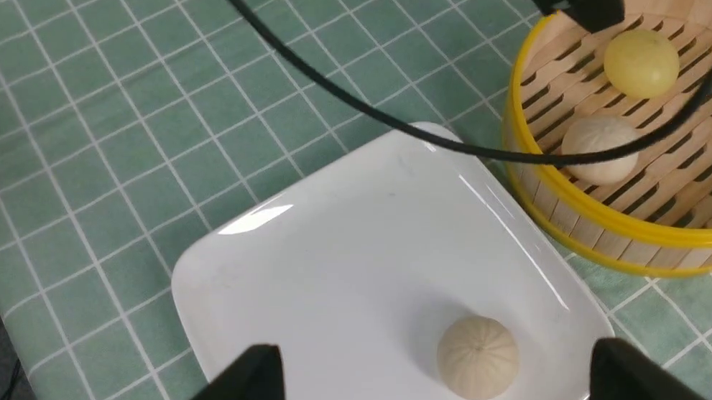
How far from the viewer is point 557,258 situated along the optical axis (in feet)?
1.455

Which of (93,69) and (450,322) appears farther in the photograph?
(93,69)

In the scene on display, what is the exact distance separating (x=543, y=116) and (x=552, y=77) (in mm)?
40

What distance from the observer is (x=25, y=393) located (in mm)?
524

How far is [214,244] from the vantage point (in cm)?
48.5

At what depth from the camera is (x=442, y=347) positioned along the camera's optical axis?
0.415 meters

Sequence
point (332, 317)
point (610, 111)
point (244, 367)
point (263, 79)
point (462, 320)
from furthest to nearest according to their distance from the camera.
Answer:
point (263, 79) > point (610, 111) > point (332, 317) > point (462, 320) > point (244, 367)

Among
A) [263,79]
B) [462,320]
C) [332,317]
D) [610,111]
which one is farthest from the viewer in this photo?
[263,79]

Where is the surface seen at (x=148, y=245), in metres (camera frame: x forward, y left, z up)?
(0.506, 0.155, -0.035)

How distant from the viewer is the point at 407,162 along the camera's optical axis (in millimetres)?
507

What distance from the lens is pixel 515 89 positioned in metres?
0.464

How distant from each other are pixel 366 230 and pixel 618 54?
23.0cm

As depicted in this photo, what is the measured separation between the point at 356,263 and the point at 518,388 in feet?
0.472

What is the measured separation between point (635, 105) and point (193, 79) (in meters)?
0.368

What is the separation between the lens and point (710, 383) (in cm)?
41.5

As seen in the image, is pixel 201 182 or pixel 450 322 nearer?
pixel 450 322

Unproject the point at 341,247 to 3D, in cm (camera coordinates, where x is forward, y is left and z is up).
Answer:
(48.3, 1.1, -3.5)

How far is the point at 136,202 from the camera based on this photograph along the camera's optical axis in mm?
526

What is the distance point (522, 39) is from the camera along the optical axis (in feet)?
1.878

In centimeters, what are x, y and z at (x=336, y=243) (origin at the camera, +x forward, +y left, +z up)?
(48.5, 1.4, -3.2)

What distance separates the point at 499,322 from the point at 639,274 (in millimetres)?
110

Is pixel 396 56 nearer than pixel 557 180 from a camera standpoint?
No

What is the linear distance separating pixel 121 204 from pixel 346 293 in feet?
0.640
